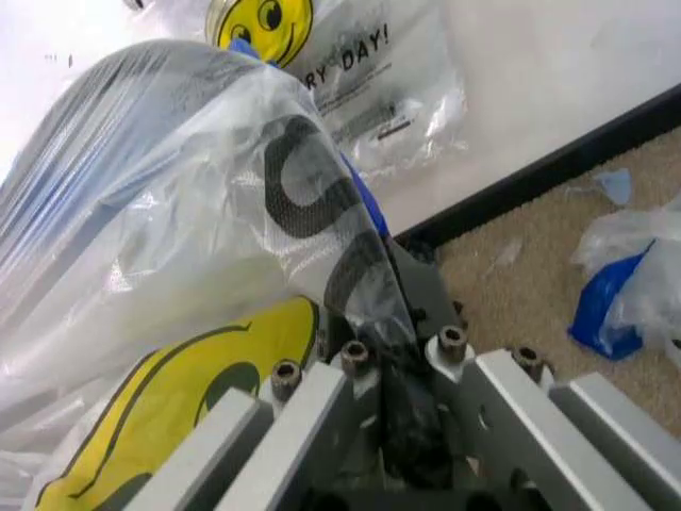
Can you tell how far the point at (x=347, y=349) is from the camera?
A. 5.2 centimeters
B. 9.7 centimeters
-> B.
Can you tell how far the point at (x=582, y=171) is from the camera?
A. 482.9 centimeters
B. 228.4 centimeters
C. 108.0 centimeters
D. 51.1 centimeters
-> D.
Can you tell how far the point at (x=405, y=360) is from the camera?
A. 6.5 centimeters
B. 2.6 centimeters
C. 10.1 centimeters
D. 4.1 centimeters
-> C.
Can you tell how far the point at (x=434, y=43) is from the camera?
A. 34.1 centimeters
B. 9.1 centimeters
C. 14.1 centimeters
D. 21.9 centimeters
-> A.
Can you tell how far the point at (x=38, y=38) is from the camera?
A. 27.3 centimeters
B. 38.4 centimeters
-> B.
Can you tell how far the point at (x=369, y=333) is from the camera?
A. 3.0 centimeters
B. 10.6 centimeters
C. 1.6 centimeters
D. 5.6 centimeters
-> B.
